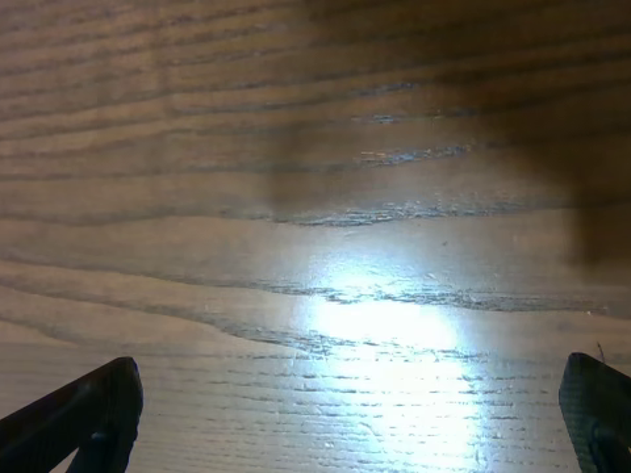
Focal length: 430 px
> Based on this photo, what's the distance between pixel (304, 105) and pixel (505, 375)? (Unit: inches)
~3.9 in
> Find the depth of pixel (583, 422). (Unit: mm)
~81 mm
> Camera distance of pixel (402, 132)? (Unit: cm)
~11.3 cm
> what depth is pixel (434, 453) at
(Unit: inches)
~5.7 in
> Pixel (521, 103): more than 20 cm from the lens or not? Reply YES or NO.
NO
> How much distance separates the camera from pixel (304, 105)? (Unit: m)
~0.120 m
